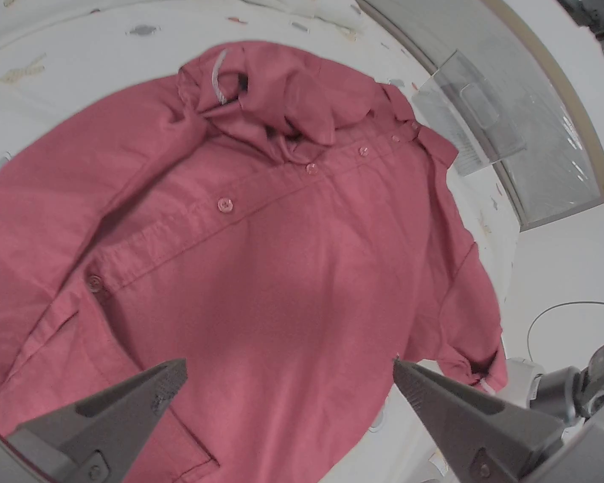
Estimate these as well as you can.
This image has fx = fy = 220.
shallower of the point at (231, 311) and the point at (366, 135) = The point at (231, 311).
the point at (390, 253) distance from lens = 0.216 m.
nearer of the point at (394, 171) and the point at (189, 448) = The point at (189, 448).
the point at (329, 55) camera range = 0.328 m.
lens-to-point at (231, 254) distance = 0.152 m.
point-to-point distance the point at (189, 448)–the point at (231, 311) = 0.100 m.
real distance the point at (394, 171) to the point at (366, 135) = 0.059 m.
